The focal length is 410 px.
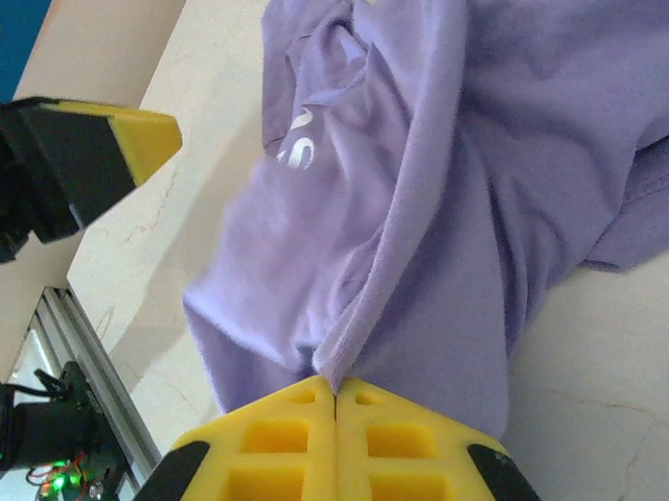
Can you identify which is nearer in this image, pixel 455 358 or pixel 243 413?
pixel 243 413

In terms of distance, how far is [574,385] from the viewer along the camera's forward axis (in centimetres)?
17.5

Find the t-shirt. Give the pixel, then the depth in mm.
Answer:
[418, 209], 104 mm

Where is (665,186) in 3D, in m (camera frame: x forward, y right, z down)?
(0.164, 0.134, -0.026)

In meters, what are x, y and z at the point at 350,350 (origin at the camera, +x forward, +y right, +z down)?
(0.090, 0.004, 0.022)

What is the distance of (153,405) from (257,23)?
1.306ft

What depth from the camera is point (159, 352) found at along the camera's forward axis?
1.283 feet

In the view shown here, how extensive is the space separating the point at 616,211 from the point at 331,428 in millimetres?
159

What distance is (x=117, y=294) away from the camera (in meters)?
0.481

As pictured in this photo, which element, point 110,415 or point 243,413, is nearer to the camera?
point 243,413

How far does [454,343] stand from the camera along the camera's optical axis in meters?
0.126

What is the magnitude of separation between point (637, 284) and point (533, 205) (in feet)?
0.180

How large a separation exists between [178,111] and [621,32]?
46.5cm

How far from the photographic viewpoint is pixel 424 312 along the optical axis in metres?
0.122

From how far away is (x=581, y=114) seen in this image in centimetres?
16.4

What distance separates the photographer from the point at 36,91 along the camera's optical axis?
0.569 metres

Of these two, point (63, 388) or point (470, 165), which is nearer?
point (470, 165)

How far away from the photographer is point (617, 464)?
0.160 m
